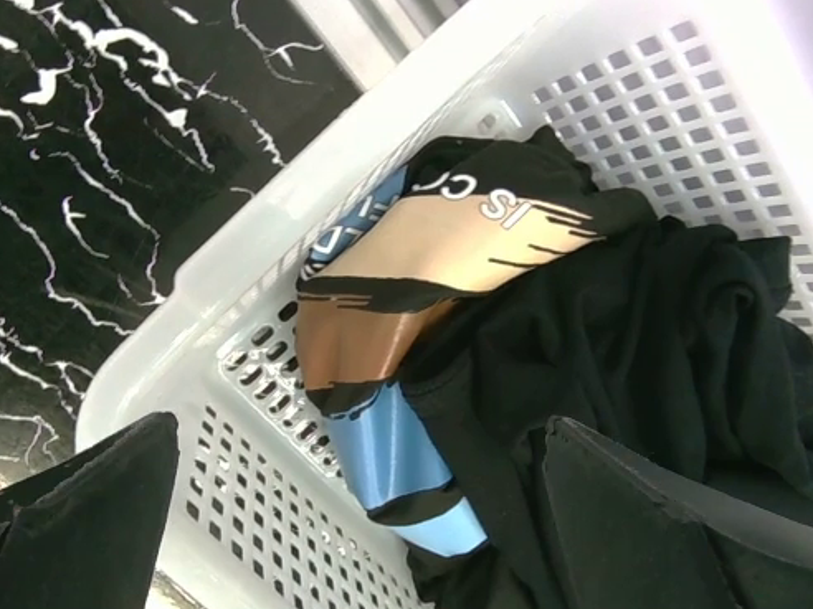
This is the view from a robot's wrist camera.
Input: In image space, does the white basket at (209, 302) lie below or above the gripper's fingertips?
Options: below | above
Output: above
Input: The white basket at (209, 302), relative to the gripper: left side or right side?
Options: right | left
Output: left
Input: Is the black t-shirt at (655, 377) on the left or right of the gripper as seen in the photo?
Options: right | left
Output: right
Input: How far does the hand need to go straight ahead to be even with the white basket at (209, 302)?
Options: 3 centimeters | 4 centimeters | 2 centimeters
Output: 4 centimeters
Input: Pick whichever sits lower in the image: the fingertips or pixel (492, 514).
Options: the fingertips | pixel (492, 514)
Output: pixel (492, 514)
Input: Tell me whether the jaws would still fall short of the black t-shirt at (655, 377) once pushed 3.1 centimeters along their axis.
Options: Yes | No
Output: Yes
